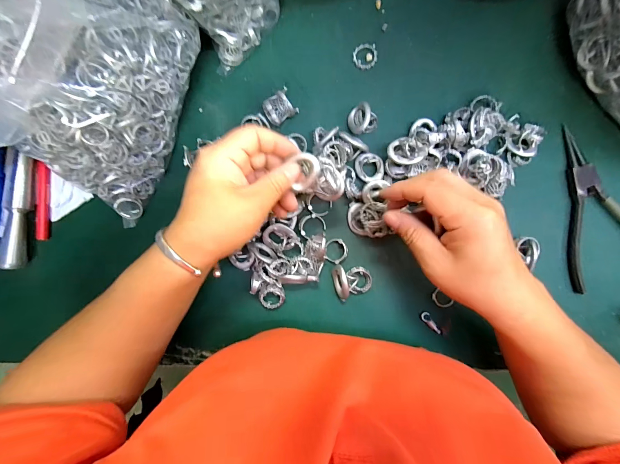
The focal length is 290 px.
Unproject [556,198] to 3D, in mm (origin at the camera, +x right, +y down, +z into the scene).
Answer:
(266, -36, 317)

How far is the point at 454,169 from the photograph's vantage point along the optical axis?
0.29 meters

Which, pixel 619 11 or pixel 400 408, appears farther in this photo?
pixel 619 11

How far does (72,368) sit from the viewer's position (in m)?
0.20

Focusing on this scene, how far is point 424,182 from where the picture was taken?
215 millimetres

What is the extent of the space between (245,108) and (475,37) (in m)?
0.25

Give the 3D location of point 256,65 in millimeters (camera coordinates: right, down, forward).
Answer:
(-56, -175, 308)

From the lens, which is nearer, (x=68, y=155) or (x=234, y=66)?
(x=68, y=155)

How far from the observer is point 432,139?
0.28 meters

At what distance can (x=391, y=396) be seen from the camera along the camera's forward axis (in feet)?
0.62

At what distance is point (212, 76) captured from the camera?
0.31m

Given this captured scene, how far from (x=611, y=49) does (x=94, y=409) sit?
0.49m

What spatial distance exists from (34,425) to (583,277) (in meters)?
0.47

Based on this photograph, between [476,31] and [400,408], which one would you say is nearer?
[400,408]

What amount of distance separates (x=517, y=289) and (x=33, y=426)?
1.041 ft

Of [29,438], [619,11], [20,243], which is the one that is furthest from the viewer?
[20,243]

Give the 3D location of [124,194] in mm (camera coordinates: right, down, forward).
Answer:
(-187, -38, 295)

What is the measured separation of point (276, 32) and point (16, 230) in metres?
0.33

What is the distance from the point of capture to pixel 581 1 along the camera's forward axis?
27.8cm

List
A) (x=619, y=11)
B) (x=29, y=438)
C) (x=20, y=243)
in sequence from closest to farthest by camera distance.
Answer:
1. (x=29, y=438)
2. (x=619, y=11)
3. (x=20, y=243)

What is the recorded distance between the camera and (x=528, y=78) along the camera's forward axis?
311mm

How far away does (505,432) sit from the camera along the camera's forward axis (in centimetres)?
17.3

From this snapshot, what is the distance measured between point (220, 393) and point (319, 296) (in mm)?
152
